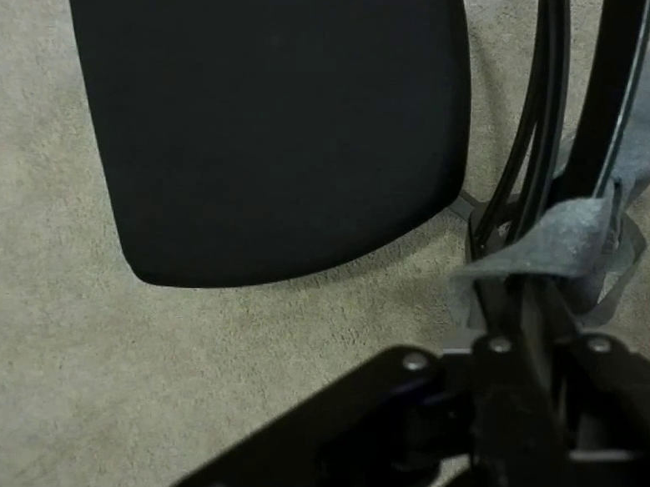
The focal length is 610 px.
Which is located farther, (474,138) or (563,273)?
(474,138)

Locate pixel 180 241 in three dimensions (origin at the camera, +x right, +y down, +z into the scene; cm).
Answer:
(-16.2, -0.2, 72.9)

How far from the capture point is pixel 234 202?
0.692 m

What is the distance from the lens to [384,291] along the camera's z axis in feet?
3.827

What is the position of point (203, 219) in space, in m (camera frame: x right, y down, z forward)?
(-0.134, -0.026, 0.711)

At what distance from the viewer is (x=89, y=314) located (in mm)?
1436

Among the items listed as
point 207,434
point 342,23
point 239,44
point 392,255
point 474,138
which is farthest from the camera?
point 207,434

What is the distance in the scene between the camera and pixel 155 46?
0.691 metres

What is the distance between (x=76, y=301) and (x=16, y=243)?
7.37 inches

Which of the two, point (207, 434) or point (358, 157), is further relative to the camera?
point (207, 434)

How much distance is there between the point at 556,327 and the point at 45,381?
1.583 m

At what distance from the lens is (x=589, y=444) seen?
11.7 centimetres

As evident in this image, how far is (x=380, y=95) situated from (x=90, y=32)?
337mm

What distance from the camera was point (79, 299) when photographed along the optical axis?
143.7 cm

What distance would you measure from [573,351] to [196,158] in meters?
0.616

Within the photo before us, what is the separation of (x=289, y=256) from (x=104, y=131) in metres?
0.256

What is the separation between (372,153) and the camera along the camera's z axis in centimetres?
62.5

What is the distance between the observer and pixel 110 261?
1.387m

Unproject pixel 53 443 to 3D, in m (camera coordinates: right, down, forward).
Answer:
(-0.643, 0.482, 1.554)

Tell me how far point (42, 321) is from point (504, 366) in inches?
60.35

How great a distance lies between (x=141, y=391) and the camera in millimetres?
1427

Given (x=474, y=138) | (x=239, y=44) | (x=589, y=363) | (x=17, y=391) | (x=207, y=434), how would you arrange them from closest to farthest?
(x=589, y=363)
(x=239, y=44)
(x=474, y=138)
(x=207, y=434)
(x=17, y=391)

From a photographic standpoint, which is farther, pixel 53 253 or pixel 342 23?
pixel 53 253
